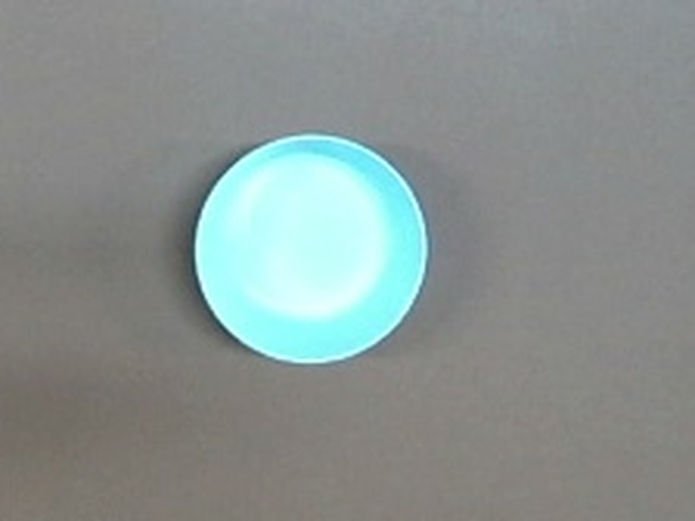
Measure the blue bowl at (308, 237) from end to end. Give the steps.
Physical span ≈ 12.1 cm
Edges: (197, 248), (426, 248)
Span in the image = 426 − 197 = 229 px
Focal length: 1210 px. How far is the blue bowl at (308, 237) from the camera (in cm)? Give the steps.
Depth = focal length × physical span ÷ span in the image = 1210 × 12.1 ÷ 229 = 63.9 cm
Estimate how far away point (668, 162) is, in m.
0.656
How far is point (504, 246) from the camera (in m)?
0.664
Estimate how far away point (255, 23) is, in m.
0.649
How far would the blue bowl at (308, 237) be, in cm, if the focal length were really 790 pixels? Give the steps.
Depth = focal length × physical span ÷ span in the image = 790 × 12.1 ÷ 229 = 41.7 cm
